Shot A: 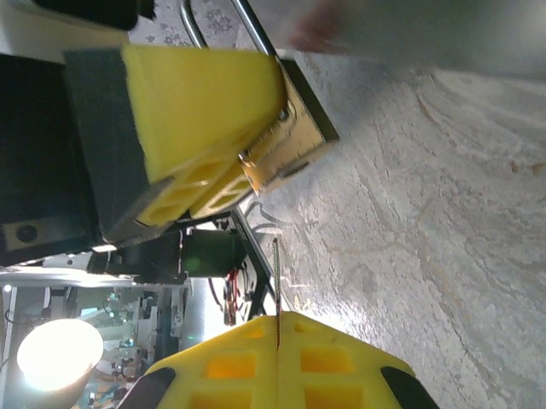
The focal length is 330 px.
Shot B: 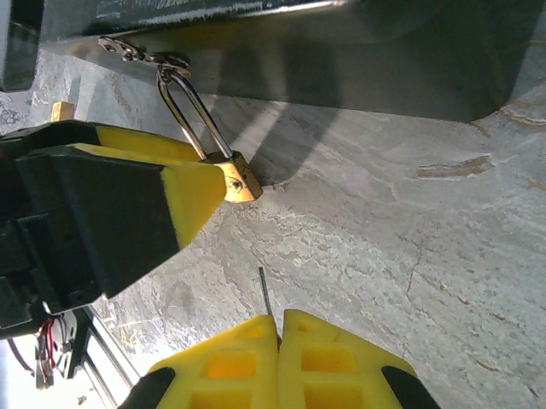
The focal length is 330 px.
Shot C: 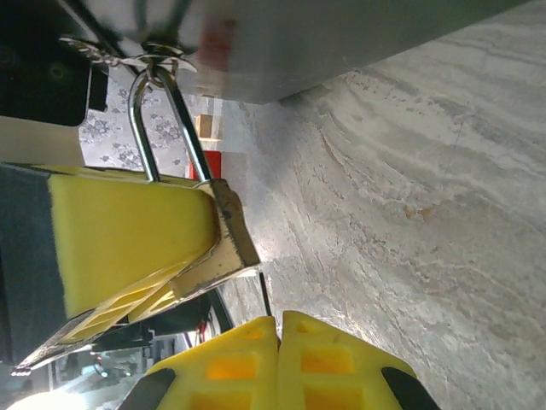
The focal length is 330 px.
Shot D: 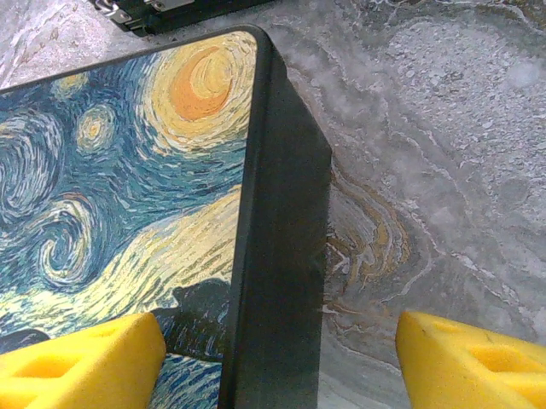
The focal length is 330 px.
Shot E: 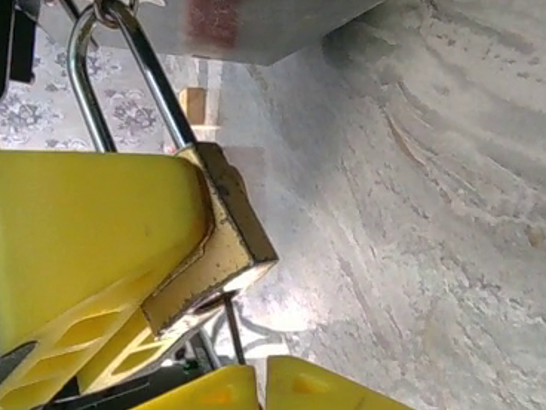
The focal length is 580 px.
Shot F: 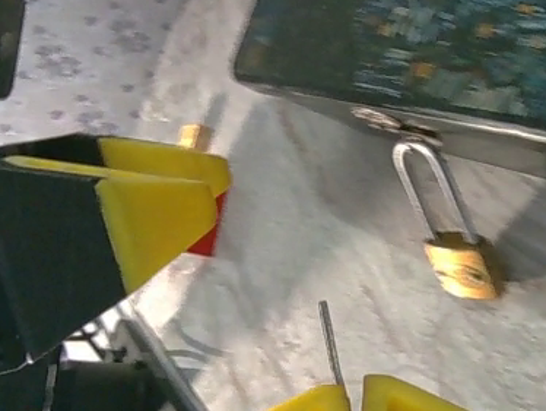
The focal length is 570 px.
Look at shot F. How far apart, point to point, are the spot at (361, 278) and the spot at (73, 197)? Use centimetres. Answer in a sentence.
The straight-line distance between the spot at (361, 278) and the spot at (73, 197) is 17.5cm.

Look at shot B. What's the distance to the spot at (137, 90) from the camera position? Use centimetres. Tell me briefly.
From the lens, the spot at (137, 90) is about 28.8cm away.

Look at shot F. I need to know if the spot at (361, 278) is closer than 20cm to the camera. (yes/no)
no

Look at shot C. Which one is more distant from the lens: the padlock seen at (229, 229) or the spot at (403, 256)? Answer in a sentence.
In terms of distance to the camera, between the padlock seen at (229, 229) and the spot at (403, 256) the larger belongs to the spot at (403, 256).

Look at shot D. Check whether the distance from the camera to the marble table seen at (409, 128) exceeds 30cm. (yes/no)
no

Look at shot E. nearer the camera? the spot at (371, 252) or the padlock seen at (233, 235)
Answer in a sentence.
Of the spot at (371, 252) and the padlock seen at (233, 235), the one in front from the camera's view is the padlock seen at (233, 235).

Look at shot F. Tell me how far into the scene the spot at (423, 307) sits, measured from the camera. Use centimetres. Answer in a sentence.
The distance from the camera to the spot at (423, 307) comes out to 26.1cm.

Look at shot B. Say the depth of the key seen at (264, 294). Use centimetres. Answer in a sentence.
From where the picture was taken, the key seen at (264, 294) is about 16.8cm away.

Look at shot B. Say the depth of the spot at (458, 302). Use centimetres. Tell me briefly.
From the lens, the spot at (458, 302) is about 11.4cm away.

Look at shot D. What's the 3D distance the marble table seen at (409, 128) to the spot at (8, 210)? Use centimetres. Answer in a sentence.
A straight line from the marble table seen at (409, 128) to the spot at (8, 210) would be 18.3cm long.

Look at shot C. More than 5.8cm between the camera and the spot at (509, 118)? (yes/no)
yes

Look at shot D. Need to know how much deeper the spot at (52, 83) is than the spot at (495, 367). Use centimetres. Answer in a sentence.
The distance from the camera to the spot at (52, 83) exceeds that to the spot at (495, 367) by 7.1cm.

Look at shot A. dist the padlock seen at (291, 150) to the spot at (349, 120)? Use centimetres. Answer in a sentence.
The 3D distance between the padlock seen at (291, 150) and the spot at (349, 120) comes to 16.0cm.

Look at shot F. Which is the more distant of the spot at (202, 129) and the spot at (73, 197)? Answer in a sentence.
Comparing the spot at (202, 129) with the spot at (73, 197), the object at greater depth is the spot at (202, 129).

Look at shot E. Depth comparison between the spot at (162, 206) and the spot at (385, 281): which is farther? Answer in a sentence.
From the camera's viewpoint, the farther of the spot at (162, 206) and the spot at (385, 281) is the spot at (385, 281).

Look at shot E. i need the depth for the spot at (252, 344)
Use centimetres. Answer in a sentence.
Relative to the camera, the spot at (252, 344) sits at a depth of 32.2cm.

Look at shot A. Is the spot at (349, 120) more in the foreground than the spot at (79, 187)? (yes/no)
no

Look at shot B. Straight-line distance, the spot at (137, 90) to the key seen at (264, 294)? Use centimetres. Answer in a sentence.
Between the spot at (137, 90) and the key seen at (264, 294), the distance is 22.0cm.

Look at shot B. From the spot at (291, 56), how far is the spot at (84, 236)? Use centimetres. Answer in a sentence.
As the crow flies, the spot at (291, 56) to the spot at (84, 236) is 9.6cm.

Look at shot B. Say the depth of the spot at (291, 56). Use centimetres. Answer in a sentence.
Along the camera's viewing axis, the spot at (291, 56) is 9.2cm out.

